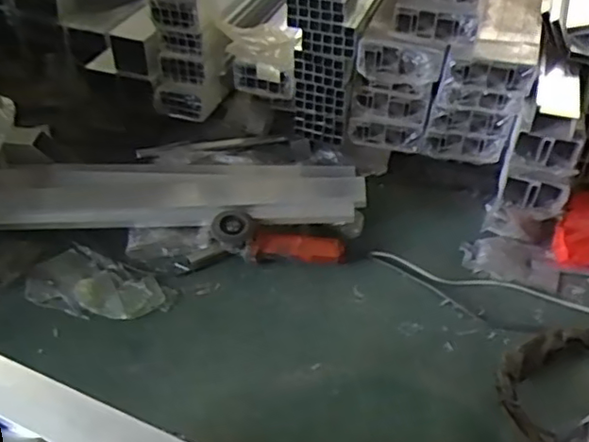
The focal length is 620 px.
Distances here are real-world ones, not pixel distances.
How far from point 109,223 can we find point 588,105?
1.06m

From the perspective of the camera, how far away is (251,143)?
1.64 metres

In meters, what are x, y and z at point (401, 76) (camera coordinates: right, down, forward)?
(0.237, -0.320, 1.366)

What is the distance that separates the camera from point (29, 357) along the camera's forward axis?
1.17 m

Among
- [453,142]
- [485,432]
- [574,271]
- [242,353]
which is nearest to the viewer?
[485,432]

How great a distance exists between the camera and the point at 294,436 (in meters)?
1.06

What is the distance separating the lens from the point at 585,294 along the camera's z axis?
50.42 inches

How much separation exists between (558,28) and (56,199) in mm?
1205

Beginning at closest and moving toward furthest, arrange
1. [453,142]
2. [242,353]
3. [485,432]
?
[485,432], [242,353], [453,142]

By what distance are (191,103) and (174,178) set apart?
280 millimetres

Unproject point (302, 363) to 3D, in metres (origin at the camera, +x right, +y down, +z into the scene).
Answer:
(0.015, 0.269, 1.171)

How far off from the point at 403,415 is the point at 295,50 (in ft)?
2.72

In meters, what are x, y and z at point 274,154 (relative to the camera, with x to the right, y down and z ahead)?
(-0.054, -0.176, 1.640)

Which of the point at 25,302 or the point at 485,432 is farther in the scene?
the point at 25,302

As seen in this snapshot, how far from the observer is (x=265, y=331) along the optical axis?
3.972 ft

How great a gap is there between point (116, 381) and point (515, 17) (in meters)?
1.17

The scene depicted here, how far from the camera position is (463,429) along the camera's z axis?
1053 millimetres

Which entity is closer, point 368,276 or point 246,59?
point 368,276

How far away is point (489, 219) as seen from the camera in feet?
4.71

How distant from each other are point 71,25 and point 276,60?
0.73 metres

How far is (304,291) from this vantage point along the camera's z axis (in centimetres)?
128.6

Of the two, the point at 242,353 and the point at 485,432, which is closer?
the point at 485,432

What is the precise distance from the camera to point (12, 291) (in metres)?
1.29
